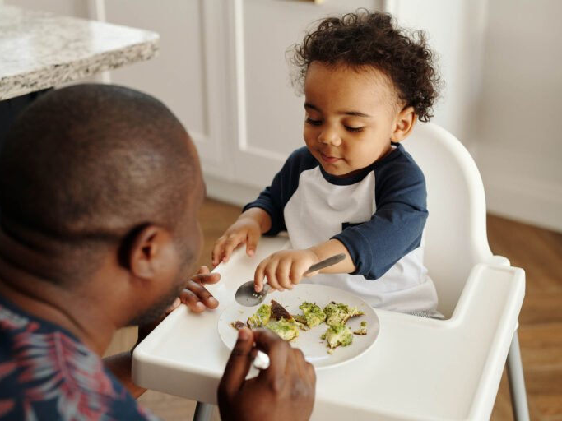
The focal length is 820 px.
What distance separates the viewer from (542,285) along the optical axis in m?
2.52

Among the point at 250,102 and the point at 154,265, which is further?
the point at 250,102

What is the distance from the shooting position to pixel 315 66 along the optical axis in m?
1.32

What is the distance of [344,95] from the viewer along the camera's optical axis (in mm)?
1282

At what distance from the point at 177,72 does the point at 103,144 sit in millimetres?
2312

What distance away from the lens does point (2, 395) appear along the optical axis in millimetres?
685

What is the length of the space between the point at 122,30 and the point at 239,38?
0.83m

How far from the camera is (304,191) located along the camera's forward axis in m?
1.41

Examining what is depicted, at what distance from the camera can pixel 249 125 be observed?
2905mm

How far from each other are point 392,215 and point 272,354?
41 centimetres

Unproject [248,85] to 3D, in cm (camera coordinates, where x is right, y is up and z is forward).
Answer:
(-11, 43, 284)

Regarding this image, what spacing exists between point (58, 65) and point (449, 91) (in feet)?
4.78

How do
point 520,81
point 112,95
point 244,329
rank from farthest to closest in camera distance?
point 520,81
point 244,329
point 112,95

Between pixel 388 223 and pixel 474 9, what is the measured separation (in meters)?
1.75

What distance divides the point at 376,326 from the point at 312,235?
31cm

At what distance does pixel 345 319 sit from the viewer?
1119 millimetres

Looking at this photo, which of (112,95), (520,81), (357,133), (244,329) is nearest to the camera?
(112,95)

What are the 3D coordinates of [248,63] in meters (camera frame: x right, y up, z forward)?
(-0.11, 0.50, 2.81)

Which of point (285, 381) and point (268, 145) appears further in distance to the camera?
point (268, 145)

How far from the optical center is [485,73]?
2.90 metres

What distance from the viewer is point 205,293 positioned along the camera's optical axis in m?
1.19

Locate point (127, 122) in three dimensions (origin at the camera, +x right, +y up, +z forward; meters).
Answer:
(-0.14, 0.08, 0.76)

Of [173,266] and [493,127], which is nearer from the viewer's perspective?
[173,266]
